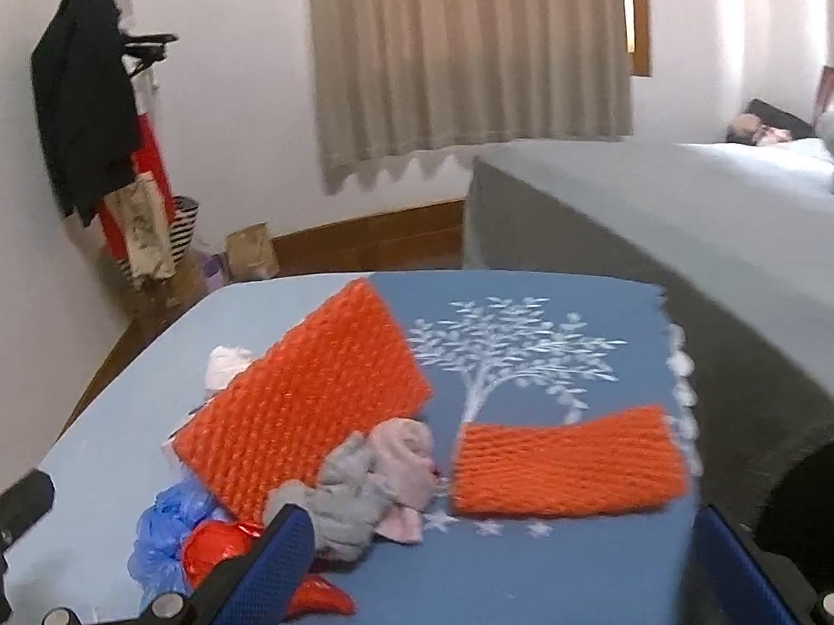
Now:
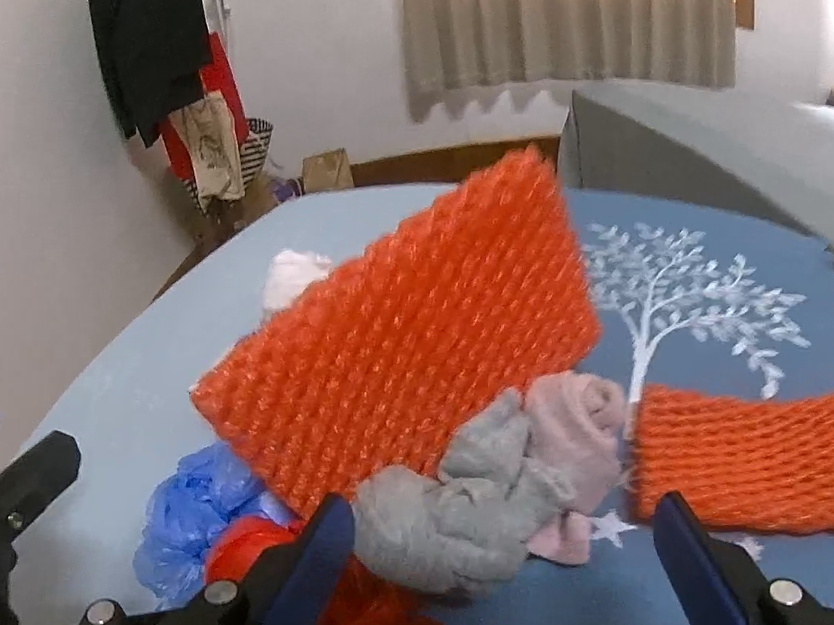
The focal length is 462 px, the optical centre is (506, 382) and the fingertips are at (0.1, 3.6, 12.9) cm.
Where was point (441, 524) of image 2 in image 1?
[312, 506]
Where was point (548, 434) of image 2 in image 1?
[381, 457]
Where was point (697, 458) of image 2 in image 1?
[498, 469]
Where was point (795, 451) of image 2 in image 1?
[576, 459]
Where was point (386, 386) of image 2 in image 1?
[285, 435]
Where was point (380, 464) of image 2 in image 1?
[283, 482]
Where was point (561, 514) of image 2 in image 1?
[397, 508]
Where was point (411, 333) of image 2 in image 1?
[298, 401]
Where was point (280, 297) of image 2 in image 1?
[217, 381]
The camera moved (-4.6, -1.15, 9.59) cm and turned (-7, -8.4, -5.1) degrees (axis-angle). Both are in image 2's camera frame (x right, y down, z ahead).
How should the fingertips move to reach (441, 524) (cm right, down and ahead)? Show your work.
Same point in image 1: (312, 506)
Lens distortion: too large to triangulate
Depth by eye ≈ 11.8 cm
Right of the camera ≈ -1.7 cm
Down from the camera ≈ 3.8 cm
Offset = (right, down, depth) − fingertips = (-1.7, 3.8, 11.8) − (0.1, 3.6, 12.9) = (-1.8, 0.2, -1.1) cm
Would closing now pinch that exact spot? yes
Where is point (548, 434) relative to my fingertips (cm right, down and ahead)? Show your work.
Same point in image 1: (381, 457)
Lens distortion: too large to triangulate
Depth by eye ≈ 14.9 cm
Right of the camera = (x − centre x) × depth / focal length = (548 − 506) × 14.9 / 462 = 1.4 cm
Down from the camera = (y − centre y) × depth / focal length = (434 − 382) × 14.9 / 462 = 1.7 cm
Offset = (right, down, depth) − fingertips = (1.4, 1.7, 14.9) − (0.1, 3.6, 12.9) = (1.3, -1.9, 2.0) cm
Would closing now pinch that exact spot? no
